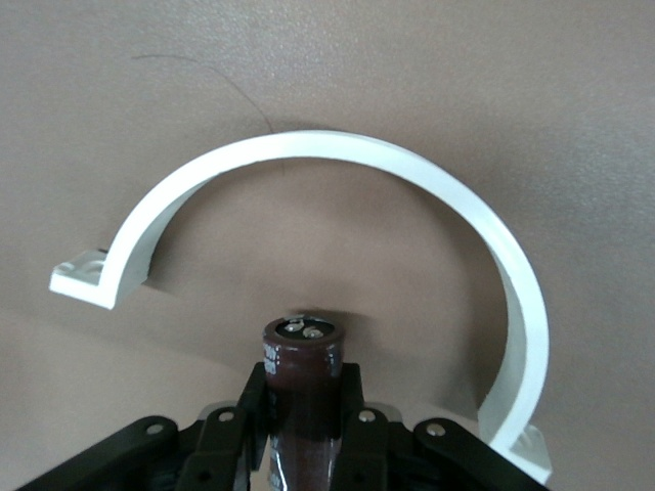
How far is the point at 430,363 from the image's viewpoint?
0.16 m

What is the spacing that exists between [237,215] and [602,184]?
0.13 m

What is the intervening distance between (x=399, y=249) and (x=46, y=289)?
154 mm

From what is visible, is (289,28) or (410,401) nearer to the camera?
(289,28)

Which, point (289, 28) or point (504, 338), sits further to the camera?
point (504, 338)

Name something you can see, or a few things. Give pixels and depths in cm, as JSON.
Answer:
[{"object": "capacitor", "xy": [303, 394], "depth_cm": 13.6}]

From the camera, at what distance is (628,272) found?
0.467ft

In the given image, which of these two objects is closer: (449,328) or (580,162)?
(580,162)

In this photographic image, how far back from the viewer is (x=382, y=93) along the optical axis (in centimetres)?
13.2

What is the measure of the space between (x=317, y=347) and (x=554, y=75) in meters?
0.12

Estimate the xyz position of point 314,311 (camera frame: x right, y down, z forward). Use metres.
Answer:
(-0.007, 0.025, 0.162)

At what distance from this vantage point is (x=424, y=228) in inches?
5.72

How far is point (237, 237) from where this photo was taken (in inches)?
6.09

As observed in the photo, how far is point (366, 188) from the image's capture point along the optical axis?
14.3cm

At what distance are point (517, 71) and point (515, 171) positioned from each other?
1.25 inches

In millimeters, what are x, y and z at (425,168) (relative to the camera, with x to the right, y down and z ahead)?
(27, -24, 115)

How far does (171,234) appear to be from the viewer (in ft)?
0.52

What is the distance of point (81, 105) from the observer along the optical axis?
0.14 meters
